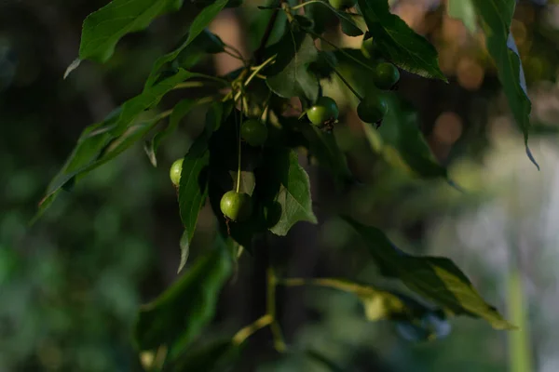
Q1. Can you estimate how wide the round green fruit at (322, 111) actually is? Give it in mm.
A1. 12 mm

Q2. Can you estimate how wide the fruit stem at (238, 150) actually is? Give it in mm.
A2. 1 mm

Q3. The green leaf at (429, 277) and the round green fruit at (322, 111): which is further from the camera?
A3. The green leaf

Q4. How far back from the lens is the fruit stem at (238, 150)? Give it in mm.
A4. 345 mm

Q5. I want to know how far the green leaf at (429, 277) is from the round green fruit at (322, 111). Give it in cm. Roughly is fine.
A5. 11 cm

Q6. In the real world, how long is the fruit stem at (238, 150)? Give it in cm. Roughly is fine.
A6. 4 cm

